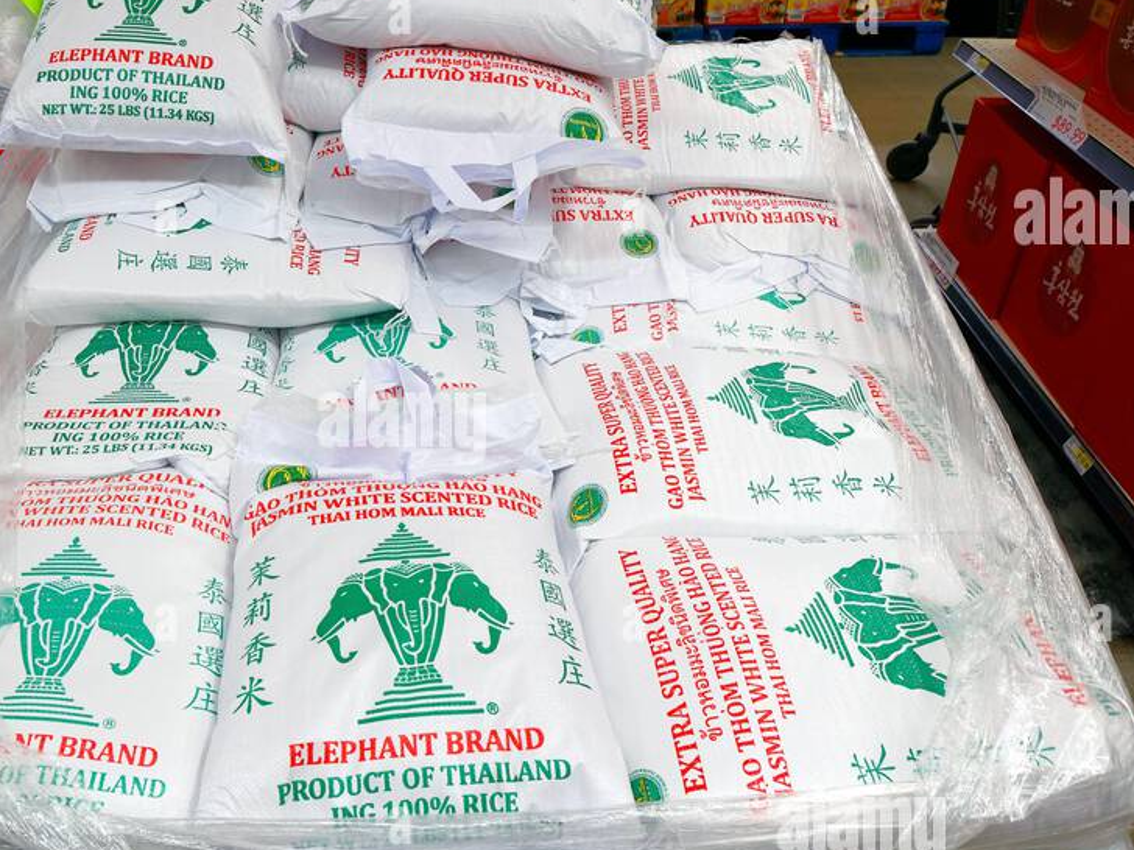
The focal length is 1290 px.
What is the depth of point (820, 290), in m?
1.513
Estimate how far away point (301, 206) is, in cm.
154.2
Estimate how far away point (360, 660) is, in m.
1.022
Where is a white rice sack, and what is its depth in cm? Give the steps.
Position in the image: (404, 660)
Endpoints: (226, 637), (595, 688)
Span in pixels = √((595 − 226)² + (688 − 637)²) = 373 px
Actual span ≈ 29.8 cm
Distance from the camera = focal length × actual span / span in pixels = 1290 × 29.8 / 373 = 103.1 cm
